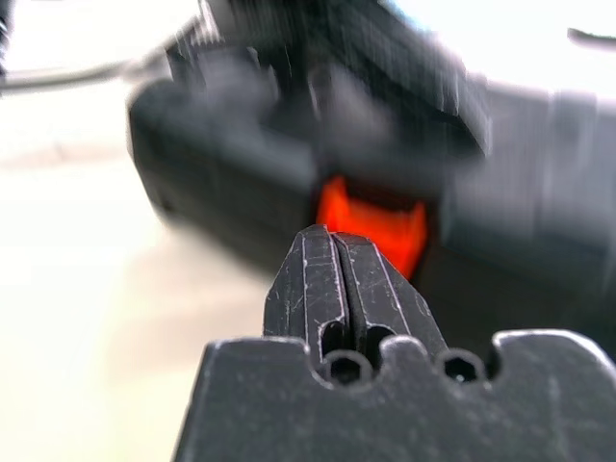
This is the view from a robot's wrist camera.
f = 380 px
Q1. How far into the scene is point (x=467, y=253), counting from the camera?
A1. 3 in

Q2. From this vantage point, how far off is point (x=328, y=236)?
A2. 3 in

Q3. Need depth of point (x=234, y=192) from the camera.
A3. 5 in

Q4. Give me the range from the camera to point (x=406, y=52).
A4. 5 in

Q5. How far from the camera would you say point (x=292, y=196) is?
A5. 4 in

